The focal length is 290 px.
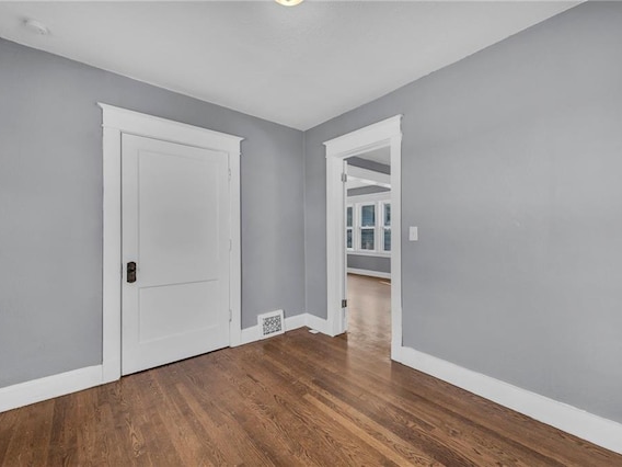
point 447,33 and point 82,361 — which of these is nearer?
point 447,33

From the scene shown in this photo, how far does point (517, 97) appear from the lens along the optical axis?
2.00 meters

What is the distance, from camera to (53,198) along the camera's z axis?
2.37 meters

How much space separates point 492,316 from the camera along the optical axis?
214cm

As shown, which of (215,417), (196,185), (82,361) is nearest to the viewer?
(215,417)

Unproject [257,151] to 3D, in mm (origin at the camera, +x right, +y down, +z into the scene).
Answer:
(-632, -986, 3538)

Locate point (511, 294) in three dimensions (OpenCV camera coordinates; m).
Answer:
(1.47, 0.44, 2.03)

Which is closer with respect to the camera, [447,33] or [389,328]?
[447,33]

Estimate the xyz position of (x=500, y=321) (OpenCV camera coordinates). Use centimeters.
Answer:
(143, 66, 209)

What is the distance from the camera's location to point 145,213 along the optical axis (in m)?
2.75

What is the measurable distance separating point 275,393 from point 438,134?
256cm

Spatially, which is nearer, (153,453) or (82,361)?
(153,453)

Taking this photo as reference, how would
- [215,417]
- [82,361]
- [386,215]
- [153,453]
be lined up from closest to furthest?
[153,453] < [215,417] < [82,361] < [386,215]

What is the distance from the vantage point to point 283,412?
6.76 ft

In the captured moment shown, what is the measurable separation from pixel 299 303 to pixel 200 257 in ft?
4.80

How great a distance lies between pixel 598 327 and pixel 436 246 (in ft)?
3.75

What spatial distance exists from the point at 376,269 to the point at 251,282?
5552 millimetres

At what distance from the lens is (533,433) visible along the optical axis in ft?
5.71

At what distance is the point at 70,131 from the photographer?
2.44 meters

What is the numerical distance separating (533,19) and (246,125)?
2.75 m

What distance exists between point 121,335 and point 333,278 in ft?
7.16

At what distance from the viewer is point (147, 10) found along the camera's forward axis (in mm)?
1891

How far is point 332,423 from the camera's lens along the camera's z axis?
1.93 m
